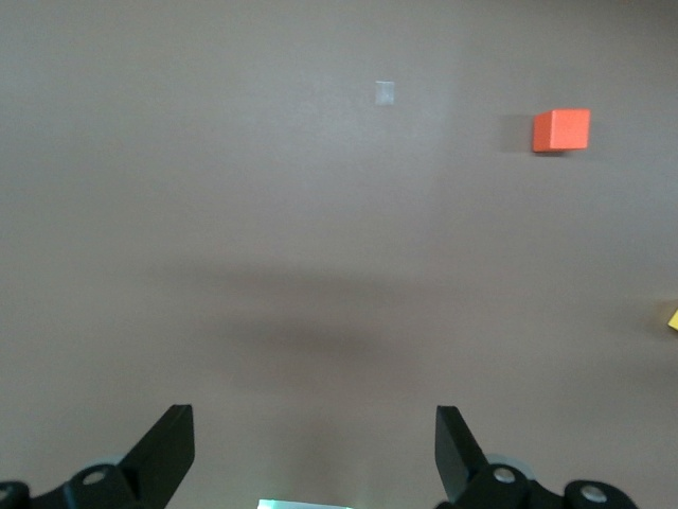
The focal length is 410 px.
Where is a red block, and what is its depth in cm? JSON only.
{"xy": [561, 129], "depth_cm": 52.3}
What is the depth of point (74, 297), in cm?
58.5
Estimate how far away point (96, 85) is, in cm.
53.0
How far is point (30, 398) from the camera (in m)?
0.614
